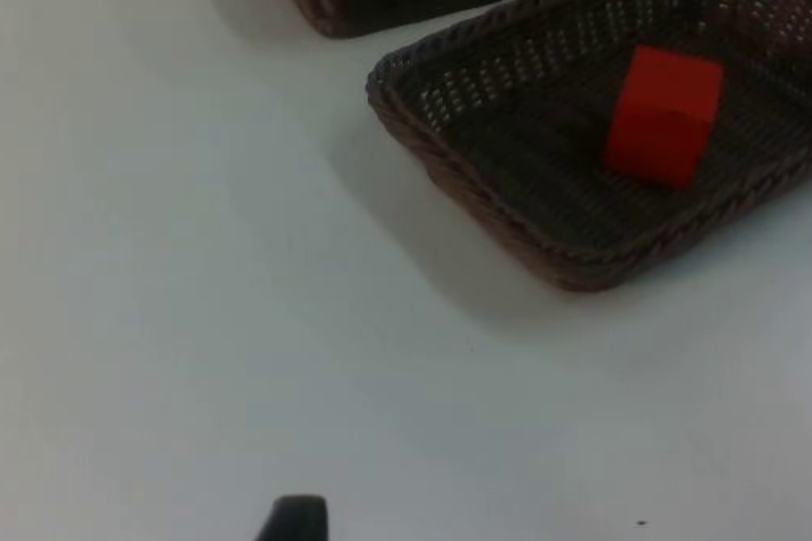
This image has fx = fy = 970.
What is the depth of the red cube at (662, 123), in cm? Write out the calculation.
Real span ≈ 6.8 cm
Edges: (646, 180), (682, 57)
Span in pixels = √((682 - 646)² + (180 - 57)²) = 128 px
Distance from the camera = focal length × real span / span in pixels = 970 × 6.8 / 128 = 51.5 cm
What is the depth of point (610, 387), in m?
0.47
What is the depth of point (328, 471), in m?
0.45
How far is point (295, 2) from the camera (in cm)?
65.6
